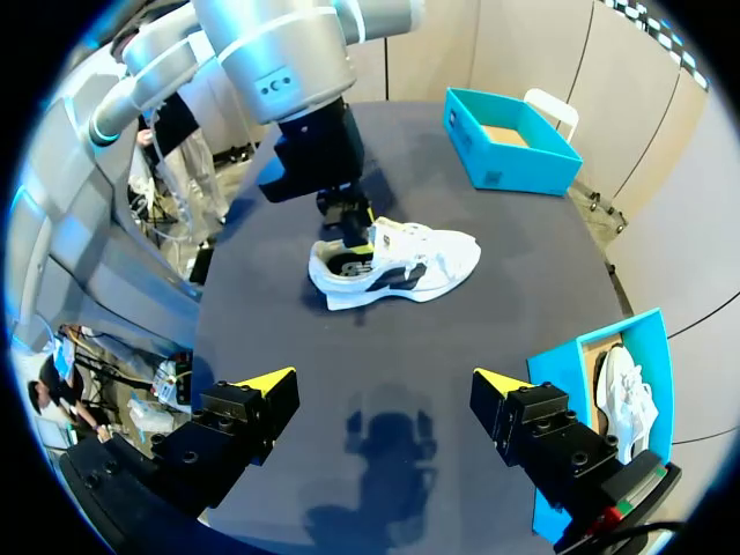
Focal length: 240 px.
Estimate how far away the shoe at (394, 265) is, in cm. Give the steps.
True size ≈ 12.1 cm
Edge pixels: (390, 220), (398, 295)
Size in pixels = √((398 - 390)² + (295 - 220)²) = 75 px
Distance from the camera = focal length · true size / size in pixels = 240 · 12.1 / 75 = 38.7 cm
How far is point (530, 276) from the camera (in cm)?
43.3
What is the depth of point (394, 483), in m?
0.285
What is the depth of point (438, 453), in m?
0.305
